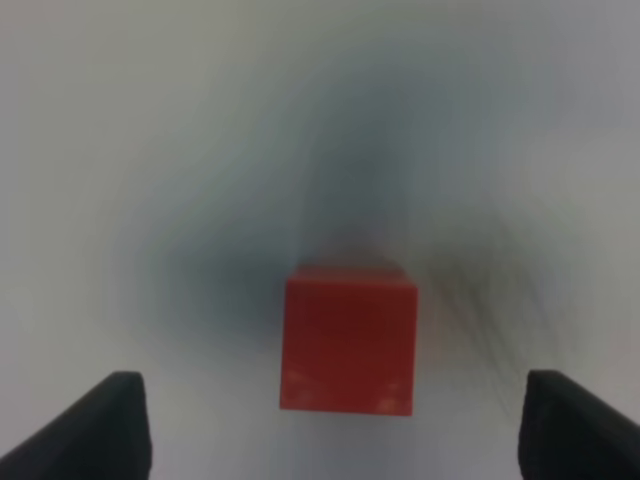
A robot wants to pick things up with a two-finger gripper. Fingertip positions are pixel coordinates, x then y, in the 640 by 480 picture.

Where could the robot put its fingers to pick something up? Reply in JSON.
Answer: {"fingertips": [[258, 325], [437, 332]]}

